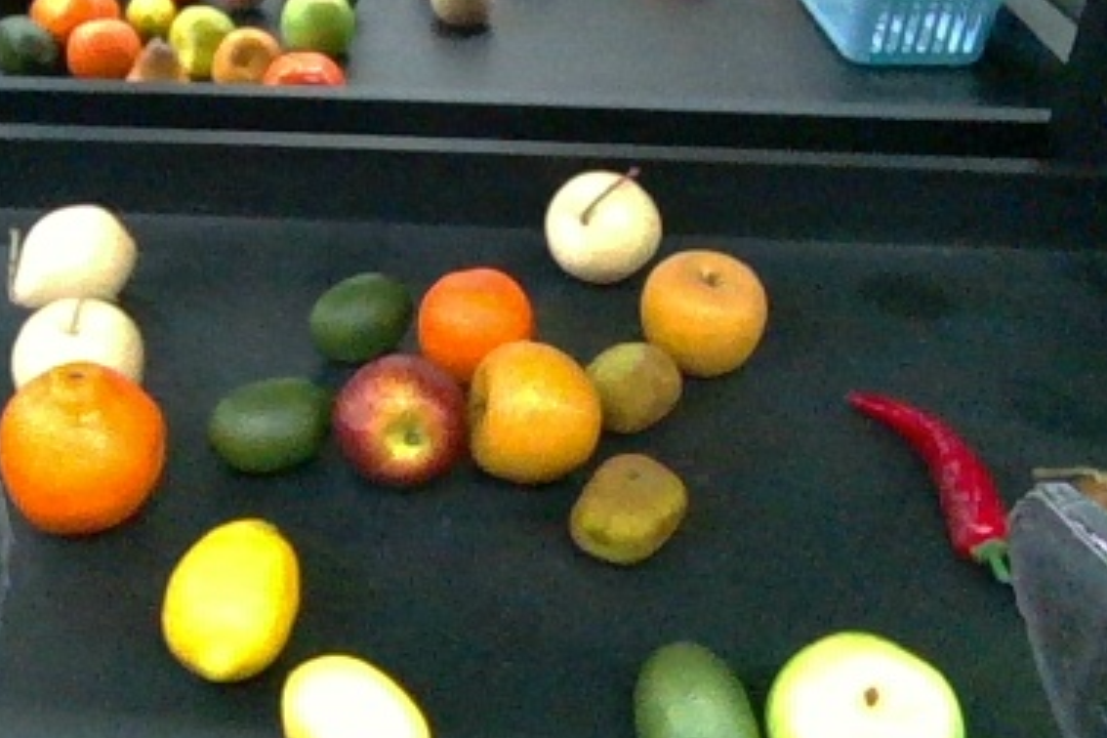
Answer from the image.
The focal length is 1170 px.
The side of the image the orange at <77, 446> must move toward to reach the paler yellow fruit at <352, 733> is the right.
Vertical direction in the photo, the orange at <77, 446> to the paler yellow fruit at <352, 733>: down.
the on-screen vertical direction for getting the orange at <77, 446> to the lemon at <232, 595> is down
